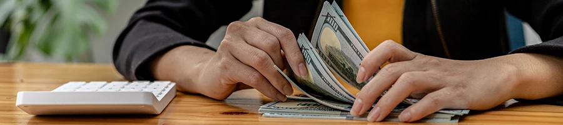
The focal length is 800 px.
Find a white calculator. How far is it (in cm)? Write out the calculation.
Pixel: (99, 98)
Opposite edges: (15, 102), (174, 94)
Apparent span = sqrt((174 - 15)^2 + (102 - 94)^2) = 159 px
Physical span ≈ 12.8 cm
Depth = focal length * physical span / apparent span = 800 * 12.8 / 159 = 64.4 cm
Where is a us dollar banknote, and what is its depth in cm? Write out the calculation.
Pixel: (319, 76)
Opposite edges: (297, 39), (348, 102)
Apparent span = sqrt((348 - 297)^2 + (102 - 39)^2) = 81 px
Physical span ≈ 6.8 cm
Depth = focal length * physical span / apparent span = 800 * 6.8 / 81 = 67.2 cm
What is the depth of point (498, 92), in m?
0.678
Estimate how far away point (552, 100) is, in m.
0.731
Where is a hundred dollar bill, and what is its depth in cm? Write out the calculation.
Pixel: (324, 109)
Opposite edges: (260, 107), (453, 114)
Apparent span = sqrt((453 - 260)^2 + (114 - 107)^2) = 193 px
Physical span ≈ 16.6 cm
Depth = focal length * physical span / apparent span = 800 * 16.6 / 193 = 68.8 cm
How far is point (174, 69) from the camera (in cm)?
87.7
